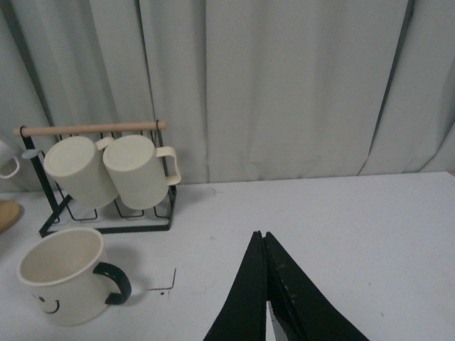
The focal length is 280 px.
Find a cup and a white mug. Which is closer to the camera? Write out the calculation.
Cup: at (68, 283), depth ~ 30.3 cm
White mug: at (73, 163), depth ~ 39.8 cm
Comparison: 30.3 < 39.8
Answer: cup
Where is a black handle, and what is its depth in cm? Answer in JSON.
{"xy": [104, 269], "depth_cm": 32.2}
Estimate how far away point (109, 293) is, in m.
0.356
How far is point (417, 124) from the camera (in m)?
0.547
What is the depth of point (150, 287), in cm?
39.3
